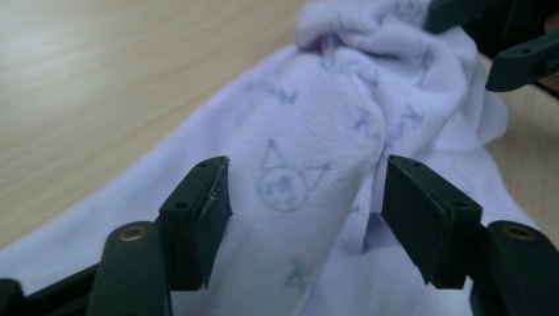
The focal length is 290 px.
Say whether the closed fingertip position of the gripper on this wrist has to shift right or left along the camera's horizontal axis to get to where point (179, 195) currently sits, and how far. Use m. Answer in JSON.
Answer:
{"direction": "left", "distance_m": 0.036}

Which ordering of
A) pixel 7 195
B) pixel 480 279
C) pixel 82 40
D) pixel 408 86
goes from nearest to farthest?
pixel 480 279 < pixel 7 195 < pixel 408 86 < pixel 82 40

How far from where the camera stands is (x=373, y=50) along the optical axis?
0.563 ft

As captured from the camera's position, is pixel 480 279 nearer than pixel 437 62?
Yes

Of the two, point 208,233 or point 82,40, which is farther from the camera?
point 82,40

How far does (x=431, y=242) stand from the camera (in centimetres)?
7.0

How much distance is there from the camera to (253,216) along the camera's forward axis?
108 mm

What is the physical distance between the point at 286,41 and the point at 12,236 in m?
0.241

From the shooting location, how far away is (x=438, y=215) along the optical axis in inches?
2.68

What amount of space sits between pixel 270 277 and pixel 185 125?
0.112 meters

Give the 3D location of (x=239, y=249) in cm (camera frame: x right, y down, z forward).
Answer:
(-1.5, 3.3, 10.4)

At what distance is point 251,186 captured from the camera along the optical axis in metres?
0.113

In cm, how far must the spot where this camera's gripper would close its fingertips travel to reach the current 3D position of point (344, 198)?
2.0

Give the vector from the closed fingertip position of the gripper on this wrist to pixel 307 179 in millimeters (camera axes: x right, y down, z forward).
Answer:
(1, 1, -1)

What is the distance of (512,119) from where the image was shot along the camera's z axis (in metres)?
0.303

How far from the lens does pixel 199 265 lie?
0.070m

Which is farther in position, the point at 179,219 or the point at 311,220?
the point at 311,220

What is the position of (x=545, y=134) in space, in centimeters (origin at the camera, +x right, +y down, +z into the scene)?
(28.3, -2.5, 30.2)

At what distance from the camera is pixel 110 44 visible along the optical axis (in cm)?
20.6

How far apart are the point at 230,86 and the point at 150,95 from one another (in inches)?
2.07

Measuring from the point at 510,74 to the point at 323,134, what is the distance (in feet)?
0.355

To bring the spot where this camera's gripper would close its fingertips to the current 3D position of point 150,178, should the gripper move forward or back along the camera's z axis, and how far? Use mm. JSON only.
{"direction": "forward", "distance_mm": 29}

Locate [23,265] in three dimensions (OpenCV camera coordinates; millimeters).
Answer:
(-91, 38, 101)

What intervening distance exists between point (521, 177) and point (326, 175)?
0.237 metres

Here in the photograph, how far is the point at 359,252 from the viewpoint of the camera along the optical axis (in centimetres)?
13.1

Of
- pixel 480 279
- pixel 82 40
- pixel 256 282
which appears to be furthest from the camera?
pixel 82 40

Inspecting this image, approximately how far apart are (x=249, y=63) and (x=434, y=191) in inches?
7.76
